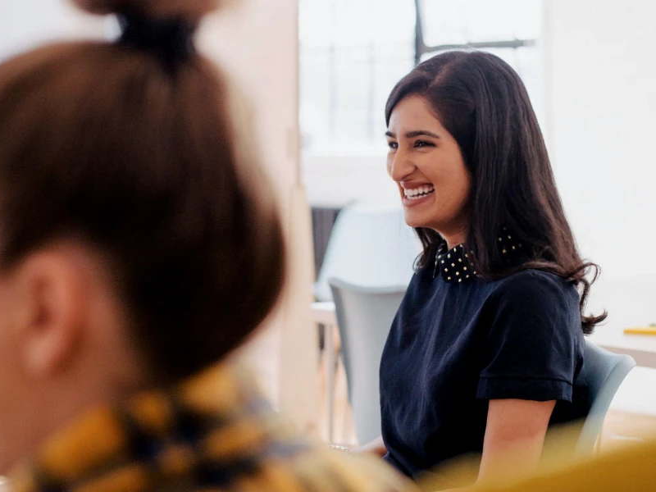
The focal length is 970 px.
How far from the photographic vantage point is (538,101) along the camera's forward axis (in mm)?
5124

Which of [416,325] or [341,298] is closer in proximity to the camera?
[416,325]

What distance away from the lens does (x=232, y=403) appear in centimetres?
60

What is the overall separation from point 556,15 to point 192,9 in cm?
456

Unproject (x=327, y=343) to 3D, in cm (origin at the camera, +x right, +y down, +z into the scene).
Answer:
(0, 32, 315)

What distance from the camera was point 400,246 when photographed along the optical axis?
4.58m

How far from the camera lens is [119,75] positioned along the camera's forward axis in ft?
1.86

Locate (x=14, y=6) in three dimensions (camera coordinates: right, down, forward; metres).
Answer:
(-1.92, -1.47, 6.00)

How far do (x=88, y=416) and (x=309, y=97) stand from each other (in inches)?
236

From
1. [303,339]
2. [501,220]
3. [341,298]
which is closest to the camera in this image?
[501,220]

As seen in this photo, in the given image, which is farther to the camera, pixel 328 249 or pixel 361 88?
pixel 361 88

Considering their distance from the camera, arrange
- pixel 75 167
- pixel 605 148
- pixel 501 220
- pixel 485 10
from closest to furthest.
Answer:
pixel 75 167 < pixel 501 220 < pixel 605 148 < pixel 485 10

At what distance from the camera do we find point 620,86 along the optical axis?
15.3ft

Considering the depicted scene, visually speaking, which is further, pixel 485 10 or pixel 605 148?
pixel 485 10

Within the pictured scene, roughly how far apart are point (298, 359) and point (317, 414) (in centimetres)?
34

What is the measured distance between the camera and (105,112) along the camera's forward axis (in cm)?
56

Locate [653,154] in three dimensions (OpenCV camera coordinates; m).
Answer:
(1.56, -0.44, 4.61)

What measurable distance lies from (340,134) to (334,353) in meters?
3.32

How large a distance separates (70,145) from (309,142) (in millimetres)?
5841

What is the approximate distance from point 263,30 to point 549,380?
2609 mm

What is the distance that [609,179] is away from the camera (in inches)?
189

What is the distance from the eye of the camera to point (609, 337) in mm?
2256

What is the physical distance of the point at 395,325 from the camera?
1780mm
